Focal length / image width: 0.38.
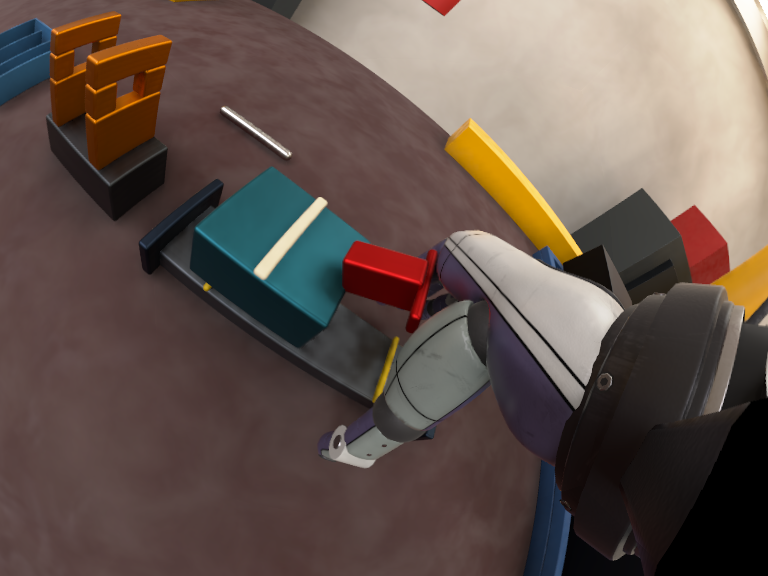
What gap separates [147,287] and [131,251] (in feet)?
0.09

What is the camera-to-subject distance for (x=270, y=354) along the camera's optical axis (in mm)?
164

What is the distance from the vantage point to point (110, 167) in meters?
0.11

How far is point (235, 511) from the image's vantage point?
0.11 m

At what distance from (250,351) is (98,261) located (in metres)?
0.11

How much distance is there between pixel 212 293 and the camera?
143 mm

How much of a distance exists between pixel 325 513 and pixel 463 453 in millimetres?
131

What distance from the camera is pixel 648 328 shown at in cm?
3.8

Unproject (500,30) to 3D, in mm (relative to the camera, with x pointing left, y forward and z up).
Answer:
(-647, 1082, 1430)

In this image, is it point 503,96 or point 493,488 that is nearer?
point 493,488

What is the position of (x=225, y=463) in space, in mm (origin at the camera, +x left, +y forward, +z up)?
(84, 119, -93)

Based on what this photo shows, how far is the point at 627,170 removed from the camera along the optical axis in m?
1.35

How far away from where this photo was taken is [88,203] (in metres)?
0.12

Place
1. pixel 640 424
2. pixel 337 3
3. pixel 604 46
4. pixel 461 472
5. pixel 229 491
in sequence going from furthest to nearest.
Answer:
pixel 337 3 → pixel 604 46 → pixel 461 472 → pixel 229 491 → pixel 640 424

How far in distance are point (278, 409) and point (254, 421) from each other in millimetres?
17

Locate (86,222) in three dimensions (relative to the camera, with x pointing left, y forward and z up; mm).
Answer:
(190, 113, 42)

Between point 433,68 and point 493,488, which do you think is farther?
point 433,68

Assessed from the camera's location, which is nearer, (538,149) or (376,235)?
(376,235)

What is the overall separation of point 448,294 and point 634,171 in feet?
6.99

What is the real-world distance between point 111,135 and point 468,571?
0.40 meters

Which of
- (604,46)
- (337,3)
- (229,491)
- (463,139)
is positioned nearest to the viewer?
(229,491)

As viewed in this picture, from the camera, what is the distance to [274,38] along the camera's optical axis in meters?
0.36

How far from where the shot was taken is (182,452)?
0.11m
